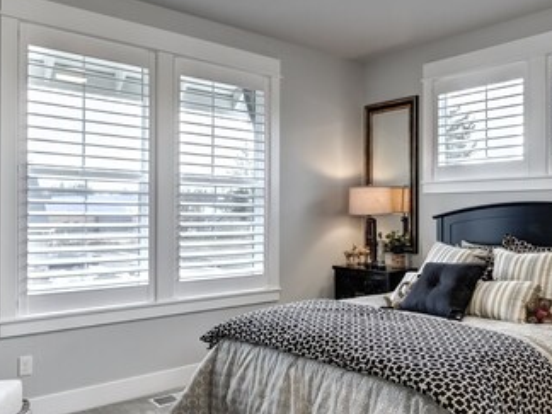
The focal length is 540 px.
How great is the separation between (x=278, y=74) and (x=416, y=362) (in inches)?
123

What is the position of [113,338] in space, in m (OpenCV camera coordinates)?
(-1.08, 0.89, 3.79)

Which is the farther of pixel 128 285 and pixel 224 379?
pixel 128 285

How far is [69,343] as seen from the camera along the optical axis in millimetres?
3614

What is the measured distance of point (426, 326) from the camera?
2630 millimetres

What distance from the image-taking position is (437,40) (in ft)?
14.8

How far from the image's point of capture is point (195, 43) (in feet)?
13.6

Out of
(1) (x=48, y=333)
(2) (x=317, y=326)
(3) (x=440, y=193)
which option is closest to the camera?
(2) (x=317, y=326)

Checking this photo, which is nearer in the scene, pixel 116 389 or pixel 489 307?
pixel 489 307

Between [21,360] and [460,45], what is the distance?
153 inches

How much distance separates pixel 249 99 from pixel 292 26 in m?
0.67

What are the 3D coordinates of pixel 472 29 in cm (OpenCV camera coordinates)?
(158, -142, 422)

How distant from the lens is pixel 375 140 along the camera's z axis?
16.7 feet

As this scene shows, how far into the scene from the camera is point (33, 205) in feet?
11.4

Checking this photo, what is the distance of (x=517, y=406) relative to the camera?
1.92m

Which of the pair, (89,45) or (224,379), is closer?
(224,379)

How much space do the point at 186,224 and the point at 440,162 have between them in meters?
2.15

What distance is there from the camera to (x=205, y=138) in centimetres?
422

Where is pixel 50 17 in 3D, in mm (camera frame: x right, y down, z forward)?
(-1383, -1171, 3529)

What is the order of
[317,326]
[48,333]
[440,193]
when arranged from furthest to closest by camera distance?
[440,193] > [48,333] > [317,326]

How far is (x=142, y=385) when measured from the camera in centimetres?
388

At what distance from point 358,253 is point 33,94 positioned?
113 inches

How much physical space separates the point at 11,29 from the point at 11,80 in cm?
30
